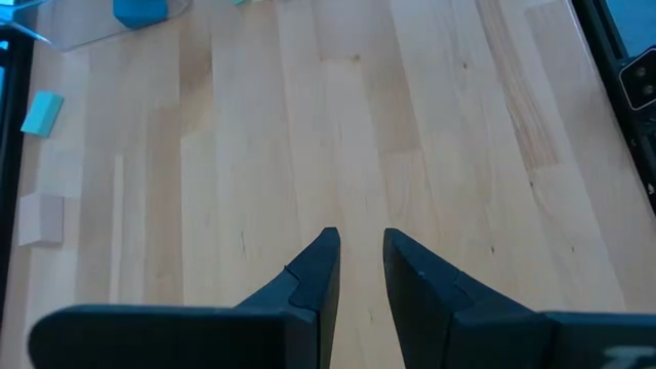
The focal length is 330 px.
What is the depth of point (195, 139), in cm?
40.5
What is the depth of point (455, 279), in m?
0.070
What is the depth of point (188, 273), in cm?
36.6
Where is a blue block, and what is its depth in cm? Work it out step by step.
Pixel: (46, 104)
Opposite edges: (34, 134), (51, 92)
Apparent span = sqrt((51 - 34)^2 + (134 - 92)^2) = 45 px
Actual span: about 6.1 cm
Distance = focal length * actual span / apparent span = 330 * 6.1 / 45 = 44.7 cm
